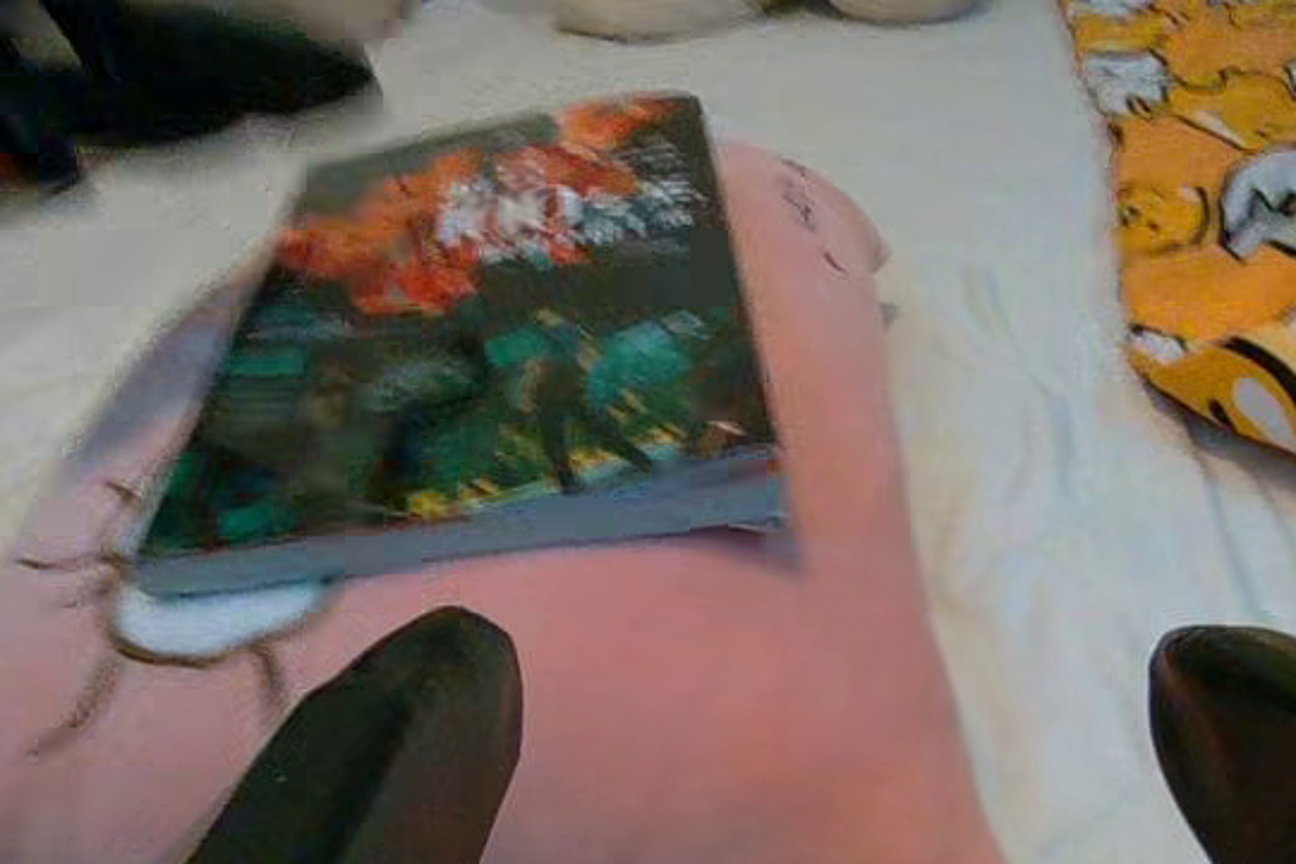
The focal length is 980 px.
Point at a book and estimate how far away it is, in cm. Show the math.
Pixel: (492, 353)
Endpoints: (219, 368), (744, 306)
Span in the image = √((744 − 219)² + (368 − 306)²) = 529 px
True span ≈ 14.5 cm
Distance from the camera = focal length × true span ÷ span in the image = 980 × 14.5 ÷ 529 = 26.9 cm
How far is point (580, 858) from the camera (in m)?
0.195
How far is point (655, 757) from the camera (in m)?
0.200
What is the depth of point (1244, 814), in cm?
8.8
